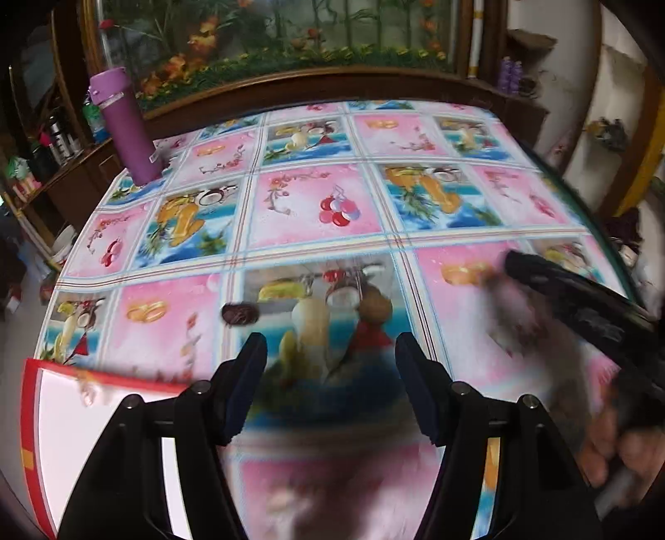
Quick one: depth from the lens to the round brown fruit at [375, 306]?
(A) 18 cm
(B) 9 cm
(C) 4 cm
A
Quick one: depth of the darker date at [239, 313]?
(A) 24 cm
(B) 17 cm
B
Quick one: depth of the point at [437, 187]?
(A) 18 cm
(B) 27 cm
B
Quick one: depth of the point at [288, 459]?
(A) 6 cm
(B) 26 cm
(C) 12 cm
C
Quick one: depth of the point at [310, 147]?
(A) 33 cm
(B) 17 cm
A
